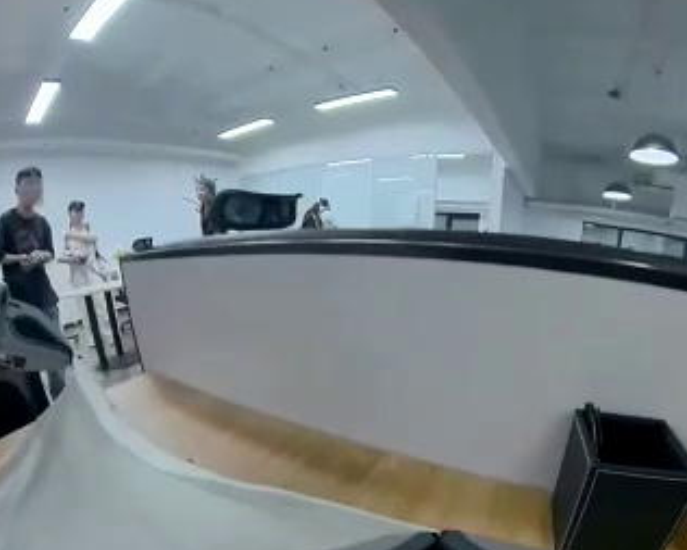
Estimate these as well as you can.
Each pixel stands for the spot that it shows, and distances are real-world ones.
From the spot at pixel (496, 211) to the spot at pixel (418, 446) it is 4.68 m.
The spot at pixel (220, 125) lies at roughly 6.23 m from the camera.
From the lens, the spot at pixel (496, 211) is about 4.40 m away.
